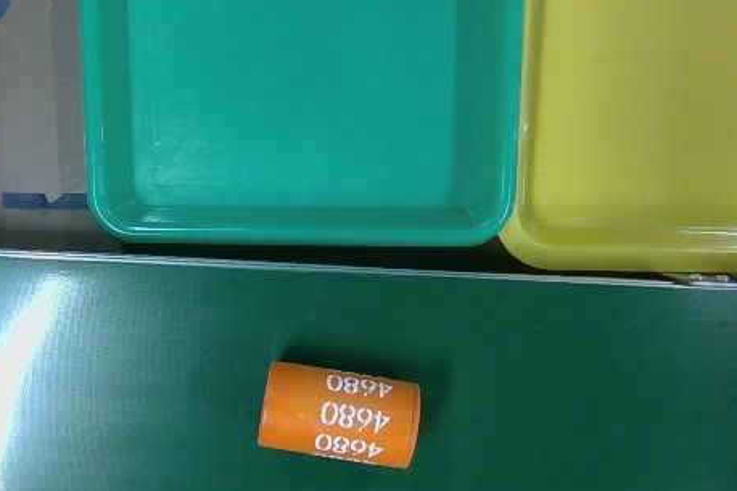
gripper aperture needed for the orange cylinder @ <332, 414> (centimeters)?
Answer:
For the orange cylinder @ <332, 414>, the width is 4.6 cm.
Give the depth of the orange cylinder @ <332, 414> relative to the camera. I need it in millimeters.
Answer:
The orange cylinder @ <332, 414> sits 388 mm from the camera.
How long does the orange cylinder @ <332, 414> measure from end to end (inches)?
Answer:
The object referred to as the orange cylinder @ <332, 414> is roughly 3.2 in long.
